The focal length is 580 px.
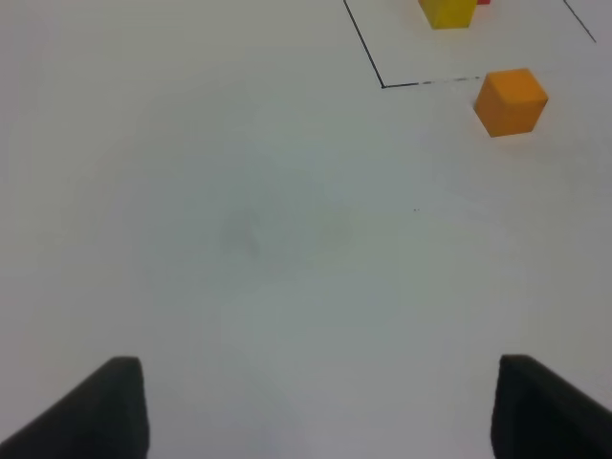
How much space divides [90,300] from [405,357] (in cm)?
21.4

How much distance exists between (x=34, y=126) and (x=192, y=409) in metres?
0.283

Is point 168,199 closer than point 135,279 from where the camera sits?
No

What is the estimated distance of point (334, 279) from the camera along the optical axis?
41.4 cm

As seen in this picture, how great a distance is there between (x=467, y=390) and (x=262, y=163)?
23.3 cm

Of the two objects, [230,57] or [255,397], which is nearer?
[255,397]

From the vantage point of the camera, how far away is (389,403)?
0.363 m

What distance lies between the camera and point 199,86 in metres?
0.527

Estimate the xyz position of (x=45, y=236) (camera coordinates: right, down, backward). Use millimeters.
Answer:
(-188, 7, -424)

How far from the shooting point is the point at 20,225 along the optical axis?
42.9 cm

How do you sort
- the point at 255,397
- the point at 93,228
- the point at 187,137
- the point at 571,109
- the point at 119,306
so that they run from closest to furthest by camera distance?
the point at 255,397, the point at 119,306, the point at 93,228, the point at 187,137, the point at 571,109

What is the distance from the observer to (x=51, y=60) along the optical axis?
0.538 m

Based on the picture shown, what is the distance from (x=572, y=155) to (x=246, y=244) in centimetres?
28.9

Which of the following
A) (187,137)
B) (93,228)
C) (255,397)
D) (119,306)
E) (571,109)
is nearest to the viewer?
(255,397)

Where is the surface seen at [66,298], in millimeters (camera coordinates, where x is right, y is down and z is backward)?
(-161, 49, -395)

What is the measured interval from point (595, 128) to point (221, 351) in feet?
1.248

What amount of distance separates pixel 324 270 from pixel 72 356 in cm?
17.5

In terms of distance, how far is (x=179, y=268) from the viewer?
0.413m

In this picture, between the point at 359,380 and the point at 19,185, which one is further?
the point at 19,185

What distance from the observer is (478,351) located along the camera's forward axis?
387mm

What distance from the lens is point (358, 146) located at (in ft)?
1.616

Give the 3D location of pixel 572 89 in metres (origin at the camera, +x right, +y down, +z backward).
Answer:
(0.250, -0.128, -0.549)

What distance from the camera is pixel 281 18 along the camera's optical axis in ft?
1.946
